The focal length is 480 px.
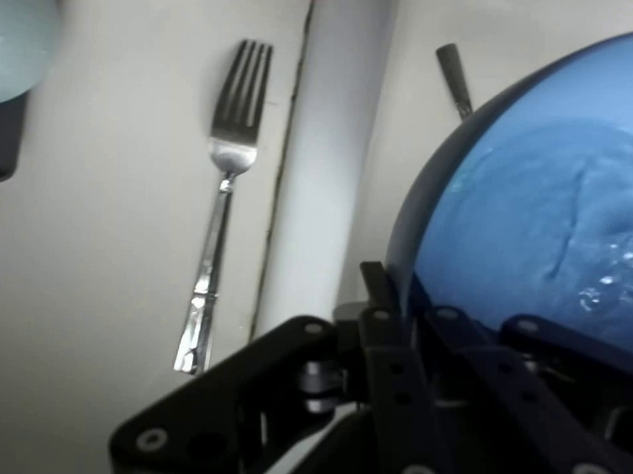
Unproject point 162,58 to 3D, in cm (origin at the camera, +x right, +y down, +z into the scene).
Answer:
(-8.7, -10.0, 26.9)

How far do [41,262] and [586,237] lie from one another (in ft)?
0.94

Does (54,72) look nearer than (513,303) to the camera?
No

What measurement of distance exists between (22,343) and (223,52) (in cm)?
21.9

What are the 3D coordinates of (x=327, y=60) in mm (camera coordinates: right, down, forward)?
(6, -96, 264)

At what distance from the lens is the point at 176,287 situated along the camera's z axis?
29.3cm

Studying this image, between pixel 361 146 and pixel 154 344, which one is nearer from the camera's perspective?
pixel 361 146

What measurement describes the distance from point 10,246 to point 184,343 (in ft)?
0.39

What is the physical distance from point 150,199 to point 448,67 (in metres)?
0.29

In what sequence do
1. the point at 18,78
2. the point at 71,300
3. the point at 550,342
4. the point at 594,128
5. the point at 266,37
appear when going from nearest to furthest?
the point at 550,342, the point at 594,128, the point at 18,78, the point at 266,37, the point at 71,300

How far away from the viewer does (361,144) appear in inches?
10.71

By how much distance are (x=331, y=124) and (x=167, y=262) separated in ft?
0.42

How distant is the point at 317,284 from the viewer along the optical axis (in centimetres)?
28.6

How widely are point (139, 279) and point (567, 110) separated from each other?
240 mm

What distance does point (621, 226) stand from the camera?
17.9cm

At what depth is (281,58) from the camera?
0.27 metres

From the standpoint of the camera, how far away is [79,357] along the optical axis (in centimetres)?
30.1

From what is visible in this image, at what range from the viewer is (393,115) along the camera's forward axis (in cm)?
43.9

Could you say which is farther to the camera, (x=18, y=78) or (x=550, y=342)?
(x=18, y=78)

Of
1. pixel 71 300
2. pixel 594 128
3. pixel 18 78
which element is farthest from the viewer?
pixel 71 300

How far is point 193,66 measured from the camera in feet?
0.89

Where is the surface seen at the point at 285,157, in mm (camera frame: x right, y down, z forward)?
(-18, -47, 281)

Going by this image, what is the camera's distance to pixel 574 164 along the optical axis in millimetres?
172
